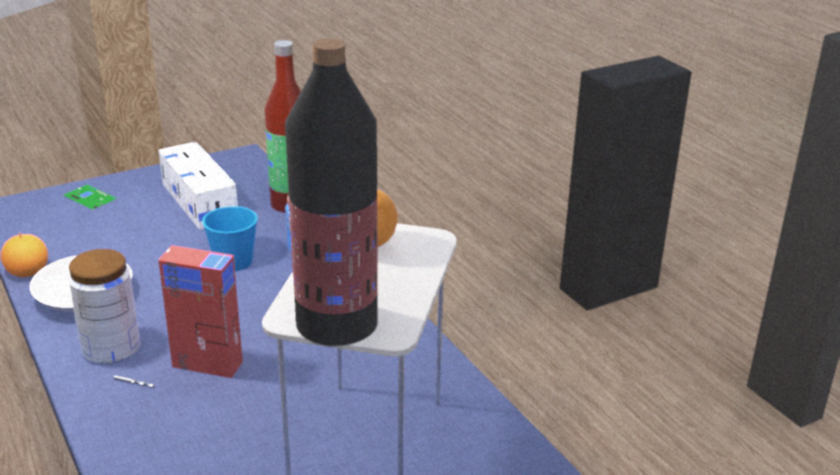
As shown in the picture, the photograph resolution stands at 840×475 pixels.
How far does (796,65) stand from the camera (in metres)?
4.307

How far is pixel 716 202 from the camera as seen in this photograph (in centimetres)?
326.0

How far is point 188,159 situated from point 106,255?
460 millimetres

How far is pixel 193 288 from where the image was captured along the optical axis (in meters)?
1.372

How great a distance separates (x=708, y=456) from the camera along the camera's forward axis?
2.251 metres

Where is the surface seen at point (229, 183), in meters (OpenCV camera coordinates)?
(-0.327, -0.093, 1.782)

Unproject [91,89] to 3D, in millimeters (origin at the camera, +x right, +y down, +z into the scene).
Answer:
(-1043, -471, 3302)

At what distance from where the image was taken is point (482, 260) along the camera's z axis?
2935mm

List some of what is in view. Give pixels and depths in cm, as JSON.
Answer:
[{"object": "bottle", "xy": [333, 203], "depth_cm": 99.0}, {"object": "box", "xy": [201, 311], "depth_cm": 138.8}]

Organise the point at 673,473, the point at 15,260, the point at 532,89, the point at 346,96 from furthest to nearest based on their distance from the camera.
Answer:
1. the point at 532,89
2. the point at 673,473
3. the point at 15,260
4. the point at 346,96

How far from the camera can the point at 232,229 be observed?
5.592 ft

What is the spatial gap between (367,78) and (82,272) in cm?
280.8

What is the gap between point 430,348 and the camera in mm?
1502

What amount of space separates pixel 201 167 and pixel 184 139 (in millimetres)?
1828

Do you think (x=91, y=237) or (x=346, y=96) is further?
(x=91, y=237)

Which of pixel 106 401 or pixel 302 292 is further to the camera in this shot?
pixel 106 401

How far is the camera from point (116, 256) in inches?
56.19

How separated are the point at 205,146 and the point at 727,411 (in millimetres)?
1978
